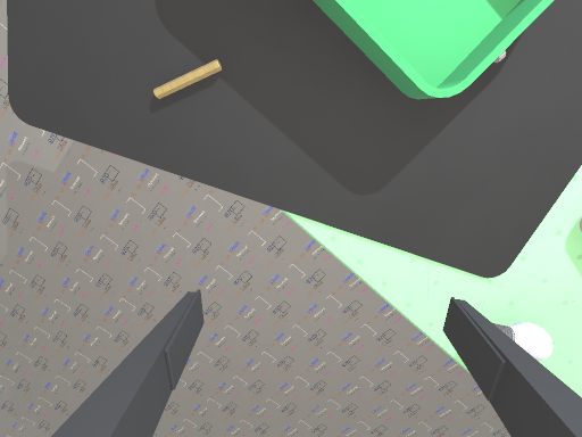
(1) How far ahead of the fingertips, along the approach axis, is the driver bit? Tell me briefly.
Solution: 8.9 centimeters.
(2) Is the gripper's aim off the spot at pixel (306, 96) by no more than 4 centimeters?
Solution: No
(3) Distance from the jaw tips to the bulb along the approach axis? Tell me briefly.
Solution: 6.9 centimeters ahead.
(4) How much space is there between your fingertips and the spot at pixel (522, 116)? Tell me briefly.
Solution: roughly 16.3 centimeters
(5) Compute the lateral displacement of the bulb from the center of the fingertips. Tell me briefly.
Solution: 14.9 centimeters right or so.
(6) What about the spot at pixel (443, 62), within 30 centimeters of the jaw tips?
Solution: Yes
(7) Is the bulb higher or lower than the gripper's aim point in the wrist camera, and by what distance? Tell me briefly.
Solution: Roughly 7.5 centimeters down.
(8) Aligning with the driver bit. Lateral correction? Vertical correction? Tell me briefly.
Solution: 7.3 centimeters left and 8.7 centimeters up, then it's aligned.
